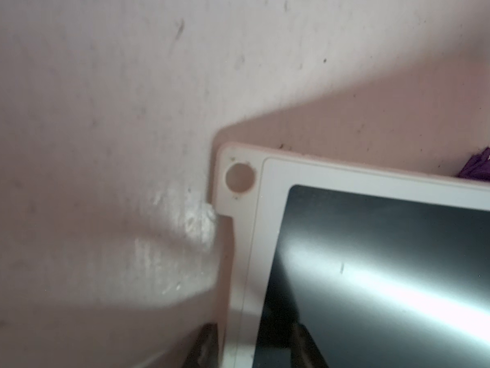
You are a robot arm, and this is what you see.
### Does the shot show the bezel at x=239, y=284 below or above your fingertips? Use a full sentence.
The bezel at x=239, y=284 appears above the fingertips in the shot.

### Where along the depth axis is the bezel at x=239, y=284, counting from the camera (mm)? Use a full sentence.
From where the picture was taken, the bezel at x=239, y=284 is about 82 millimetres away.

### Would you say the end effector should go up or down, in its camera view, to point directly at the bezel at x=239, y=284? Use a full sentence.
For the jaws to point directly at the bezel at x=239, y=284, the camera frame direction is up.

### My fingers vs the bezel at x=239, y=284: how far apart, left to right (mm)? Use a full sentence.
I need to move sideways to line up with the bezel at x=239, y=284, and the move is 3 millimetres left.

